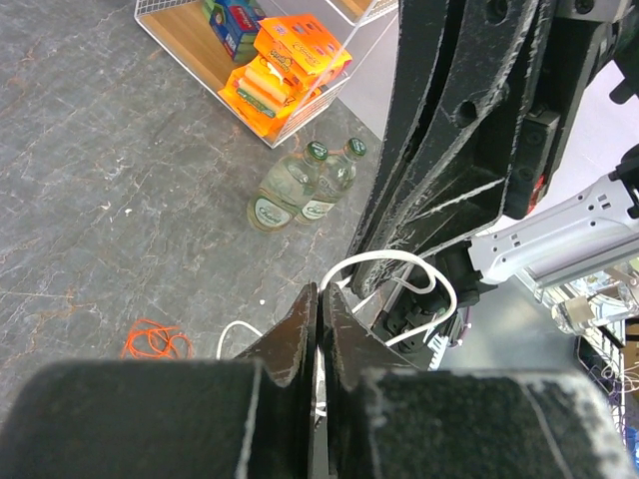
The spot at pixel <607, 298> has a depth from the camera of thirty-one inches.
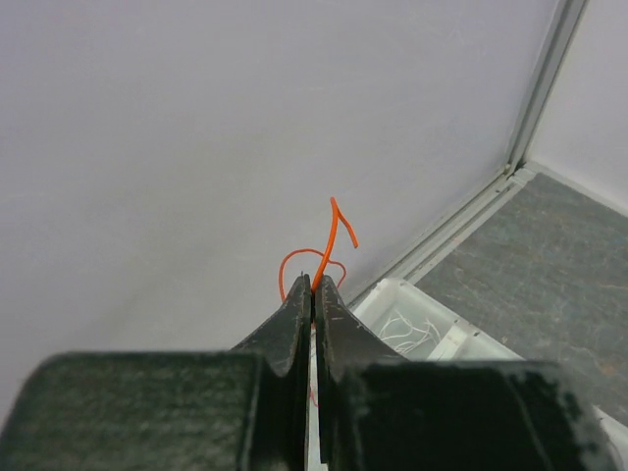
The spot at pixel <613, 64> has a depth from the camera of twenty-two inches.
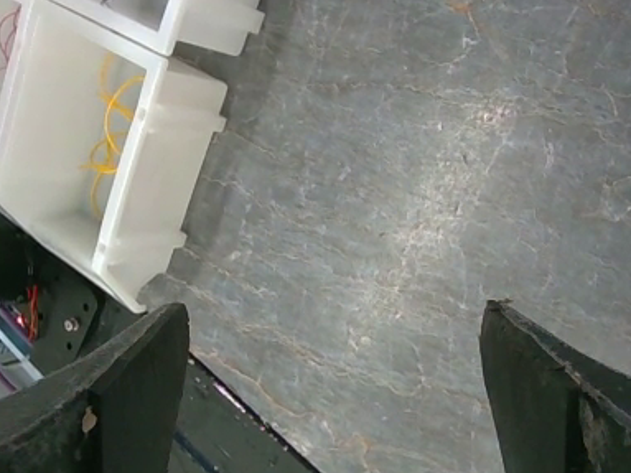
The spot at pixel <35, 272> has a depth from the camera of twenty-one inches.
